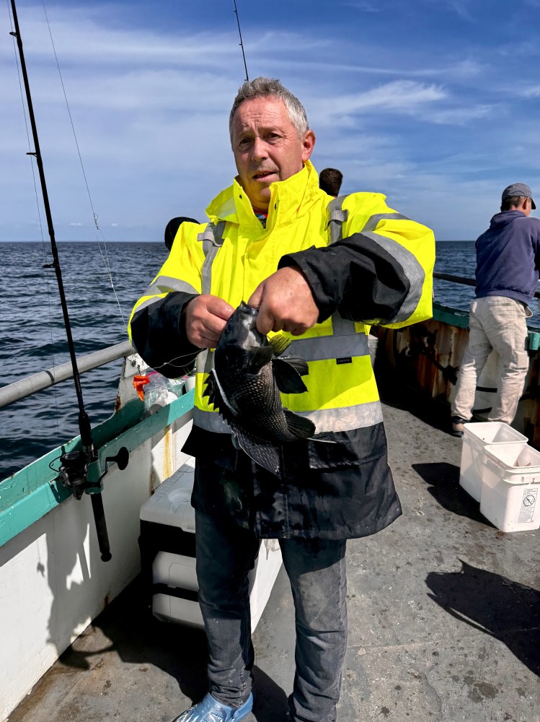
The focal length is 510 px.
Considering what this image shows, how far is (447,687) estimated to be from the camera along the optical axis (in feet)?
9.13

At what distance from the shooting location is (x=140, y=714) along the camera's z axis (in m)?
2.66

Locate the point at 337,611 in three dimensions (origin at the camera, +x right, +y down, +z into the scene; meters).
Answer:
(0.30, 1.10, 2.23)

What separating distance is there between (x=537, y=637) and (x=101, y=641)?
2.69 metres

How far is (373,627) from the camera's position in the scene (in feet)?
10.6

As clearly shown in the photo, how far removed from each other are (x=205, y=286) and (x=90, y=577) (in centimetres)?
213

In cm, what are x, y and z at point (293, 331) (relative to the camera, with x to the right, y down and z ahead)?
(8, -10, 165)

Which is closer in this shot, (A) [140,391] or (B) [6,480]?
(B) [6,480]

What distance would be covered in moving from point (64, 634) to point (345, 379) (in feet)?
7.81

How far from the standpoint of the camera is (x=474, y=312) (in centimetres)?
616

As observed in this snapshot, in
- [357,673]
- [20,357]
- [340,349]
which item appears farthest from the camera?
[20,357]

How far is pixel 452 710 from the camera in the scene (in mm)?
2658

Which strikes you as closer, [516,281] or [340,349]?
[340,349]

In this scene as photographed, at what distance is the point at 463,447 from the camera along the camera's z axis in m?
4.81

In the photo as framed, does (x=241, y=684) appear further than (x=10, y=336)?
No

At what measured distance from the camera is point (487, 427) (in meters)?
4.98

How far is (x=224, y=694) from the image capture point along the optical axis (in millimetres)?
2543

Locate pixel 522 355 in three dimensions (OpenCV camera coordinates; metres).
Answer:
(2.92, -0.06, 5.85)

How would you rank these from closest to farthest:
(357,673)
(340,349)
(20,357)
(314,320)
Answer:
(314,320)
(340,349)
(357,673)
(20,357)

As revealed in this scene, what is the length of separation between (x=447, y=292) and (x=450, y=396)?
3289 cm

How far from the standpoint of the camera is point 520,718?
8.58 feet

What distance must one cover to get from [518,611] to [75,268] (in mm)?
48341

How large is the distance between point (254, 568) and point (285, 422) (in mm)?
1491
